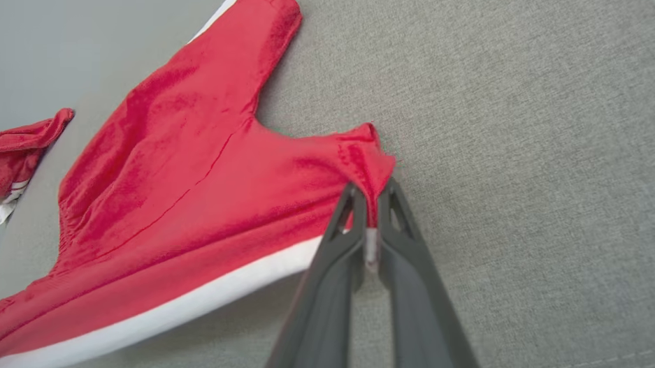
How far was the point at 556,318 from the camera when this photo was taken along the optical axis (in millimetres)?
149

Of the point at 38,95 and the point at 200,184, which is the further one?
the point at 38,95

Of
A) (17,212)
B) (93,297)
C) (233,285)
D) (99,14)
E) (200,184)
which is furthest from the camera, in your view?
(99,14)

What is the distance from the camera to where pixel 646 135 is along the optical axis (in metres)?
0.14

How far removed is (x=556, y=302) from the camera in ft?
0.49

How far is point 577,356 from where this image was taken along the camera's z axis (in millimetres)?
145

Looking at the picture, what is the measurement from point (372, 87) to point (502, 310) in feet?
0.49

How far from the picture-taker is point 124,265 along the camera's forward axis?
9.03 inches

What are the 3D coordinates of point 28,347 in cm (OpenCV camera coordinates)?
(-19.1, 10.5, 23.5)

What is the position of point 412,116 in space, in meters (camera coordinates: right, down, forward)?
(0.051, -0.041, 0.203)

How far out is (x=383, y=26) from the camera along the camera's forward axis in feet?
0.77

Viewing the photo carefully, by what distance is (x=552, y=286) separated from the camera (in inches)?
5.92

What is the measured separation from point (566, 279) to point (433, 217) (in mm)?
67

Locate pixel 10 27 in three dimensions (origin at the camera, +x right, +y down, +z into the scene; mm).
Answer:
(-732, -362, 804)

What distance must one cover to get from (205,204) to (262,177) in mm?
56

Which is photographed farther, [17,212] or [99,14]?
[99,14]

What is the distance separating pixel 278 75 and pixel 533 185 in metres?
0.21

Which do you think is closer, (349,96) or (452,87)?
(452,87)

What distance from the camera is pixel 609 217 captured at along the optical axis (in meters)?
0.14

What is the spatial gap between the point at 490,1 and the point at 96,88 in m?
0.59

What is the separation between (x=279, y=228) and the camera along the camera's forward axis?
0.19 m

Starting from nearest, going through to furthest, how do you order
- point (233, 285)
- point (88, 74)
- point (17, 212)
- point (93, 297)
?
point (233, 285)
point (93, 297)
point (17, 212)
point (88, 74)

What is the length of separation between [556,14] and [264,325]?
0.26 m
